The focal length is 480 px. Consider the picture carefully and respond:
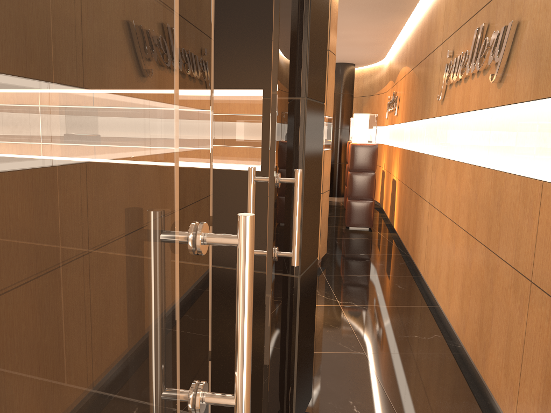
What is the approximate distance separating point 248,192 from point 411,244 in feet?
16.5

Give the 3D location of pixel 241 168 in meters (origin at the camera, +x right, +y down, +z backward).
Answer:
(-0.17, -0.19, -2.42)

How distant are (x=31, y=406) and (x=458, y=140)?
420cm

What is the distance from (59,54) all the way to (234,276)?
224 cm

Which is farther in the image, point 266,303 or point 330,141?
point 330,141

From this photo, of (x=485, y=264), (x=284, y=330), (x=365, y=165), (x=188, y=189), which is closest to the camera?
(x=188, y=189)

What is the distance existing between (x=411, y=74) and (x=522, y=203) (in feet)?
15.7

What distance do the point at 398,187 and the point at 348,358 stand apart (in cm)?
473

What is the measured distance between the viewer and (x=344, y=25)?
736 cm

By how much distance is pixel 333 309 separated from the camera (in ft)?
14.9

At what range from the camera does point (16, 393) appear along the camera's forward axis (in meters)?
0.29

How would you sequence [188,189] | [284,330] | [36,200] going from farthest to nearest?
[284,330], [188,189], [36,200]

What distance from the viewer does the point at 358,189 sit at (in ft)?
27.1

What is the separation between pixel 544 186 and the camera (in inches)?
91.7

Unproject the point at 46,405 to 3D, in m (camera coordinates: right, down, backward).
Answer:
(-0.16, 0.13, -0.32)

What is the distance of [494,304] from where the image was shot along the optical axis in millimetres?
2959

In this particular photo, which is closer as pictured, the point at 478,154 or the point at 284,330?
the point at 284,330

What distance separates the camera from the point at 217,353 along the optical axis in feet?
8.55

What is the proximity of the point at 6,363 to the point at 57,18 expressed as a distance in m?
0.22

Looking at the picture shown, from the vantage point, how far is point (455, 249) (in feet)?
13.0

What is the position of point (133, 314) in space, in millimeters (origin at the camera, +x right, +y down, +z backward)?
(-137, 104, -460)

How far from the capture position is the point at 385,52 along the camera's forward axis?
31.8ft

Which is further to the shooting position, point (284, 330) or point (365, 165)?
point (365, 165)
